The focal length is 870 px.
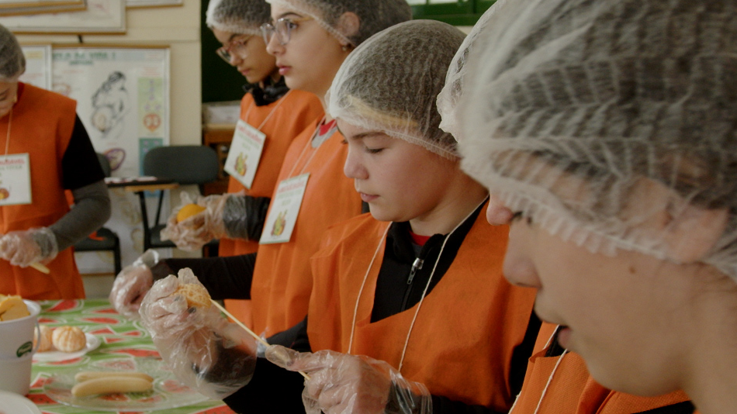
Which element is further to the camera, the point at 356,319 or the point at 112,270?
the point at 112,270

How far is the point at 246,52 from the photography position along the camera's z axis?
11.7 ft

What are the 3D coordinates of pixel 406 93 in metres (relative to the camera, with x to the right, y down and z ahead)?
(0.07, -0.23, 1.80)

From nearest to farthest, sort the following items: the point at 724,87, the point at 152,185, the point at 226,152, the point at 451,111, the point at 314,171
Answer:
the point at 724,87 < the point at 451,111 < the point at 314,171 < the point at 152,185 < the point at 226,152

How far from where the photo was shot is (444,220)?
1839 mm

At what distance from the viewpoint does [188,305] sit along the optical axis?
6.43 ft

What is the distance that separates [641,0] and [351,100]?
3.51 feet

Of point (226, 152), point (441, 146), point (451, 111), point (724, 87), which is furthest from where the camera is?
point (226, 152)

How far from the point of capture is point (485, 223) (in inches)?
70.6

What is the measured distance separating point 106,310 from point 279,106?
3.32ft

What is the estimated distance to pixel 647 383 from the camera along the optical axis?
0.91m

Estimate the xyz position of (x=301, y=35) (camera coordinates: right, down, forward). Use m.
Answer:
(-0.21, -0.54, 2.77)

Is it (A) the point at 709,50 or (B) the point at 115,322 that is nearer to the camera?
(A) the point at 709,50

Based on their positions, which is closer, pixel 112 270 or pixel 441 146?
pixel 441 146

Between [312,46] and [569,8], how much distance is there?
78.3 inches

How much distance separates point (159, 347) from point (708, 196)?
1429 mm

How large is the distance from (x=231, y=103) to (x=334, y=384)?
602cm

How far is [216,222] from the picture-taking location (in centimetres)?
329

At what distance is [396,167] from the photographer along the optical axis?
181 cm

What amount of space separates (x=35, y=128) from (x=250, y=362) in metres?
1.95

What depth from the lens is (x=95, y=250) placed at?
19.5 ft

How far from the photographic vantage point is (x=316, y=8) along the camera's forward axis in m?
2.73

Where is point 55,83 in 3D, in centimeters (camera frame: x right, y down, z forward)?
(-224, -90, 604)
